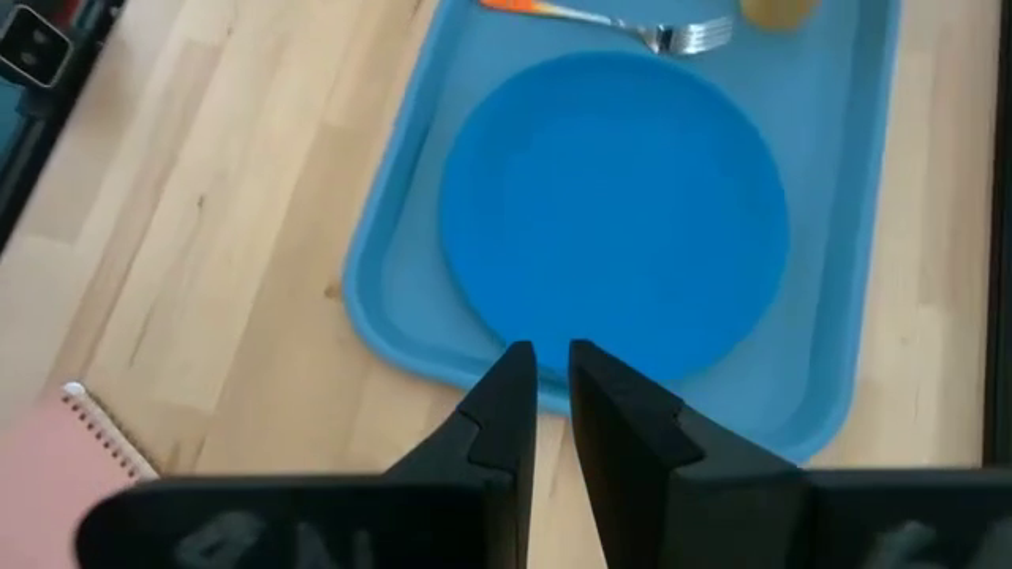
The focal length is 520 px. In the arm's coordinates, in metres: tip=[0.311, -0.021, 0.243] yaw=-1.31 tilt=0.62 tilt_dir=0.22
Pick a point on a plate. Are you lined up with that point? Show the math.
Plate: pixel (615, 220)
Spot straight below the gripper: (513, 408)
Error right in the picture: about 0.076 m
Error up in the picture: about 0.136 m
Picture right, in the arm's axes = (cos(yaw), sin(yaw)) = (cos(-1.31), sin(-1.31)) = (0.258, -0.966)
Picture up, in the arm's axes = (-sin(yaw), cos(yaw)) = (0.966, 0.258)
Move = error right * picture right + error up * picture up = 0.076 * (0.258, -0.966) + 0.136 * (0.966, 0.258) = (0.151, -0.038) m
Target = tip + move = (0.311, -0.021) + (0.151, -0.038) = (0.462, -0.059) m
Distance to move = sqrt(0.151^2 + (-0.038)^2) = 0.156 m
Lined up (within 0.02 m)? 0.156 >= 0.02, so no
